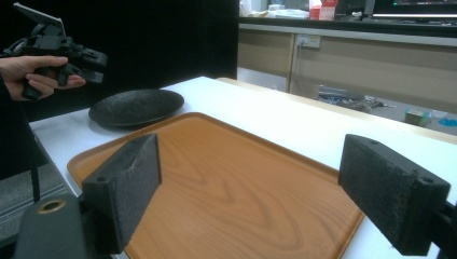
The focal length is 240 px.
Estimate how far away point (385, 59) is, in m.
1.162
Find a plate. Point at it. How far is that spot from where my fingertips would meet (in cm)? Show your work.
Where the fingertips would meet: at (246, 143), depth ≈ 11.2 cm
Plate: at (135, 108), depth ≈ 54.9 cm
Ahead = object depth − fingertip depth = 54.9 − 11.2 = 43.7 cm
Right of the fingertips ≈ -22.7 cm
Down from the fingertips ≈ -5.5 cm
Distance = √(ahead² + right² + down²) = √(43.7² + (-22.7)² + (-5.5)²) = 49.6 cm
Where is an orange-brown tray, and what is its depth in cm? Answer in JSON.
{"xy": [249, 202], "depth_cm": 29.2}
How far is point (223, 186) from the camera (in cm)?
31.9
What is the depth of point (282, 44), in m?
1.355
